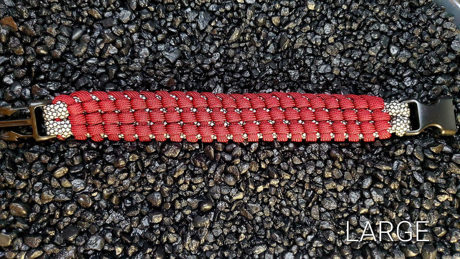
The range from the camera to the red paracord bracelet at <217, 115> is 25 centimetres.
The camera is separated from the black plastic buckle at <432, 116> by 26 centimetres.
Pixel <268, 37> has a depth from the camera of 27 centimetres.
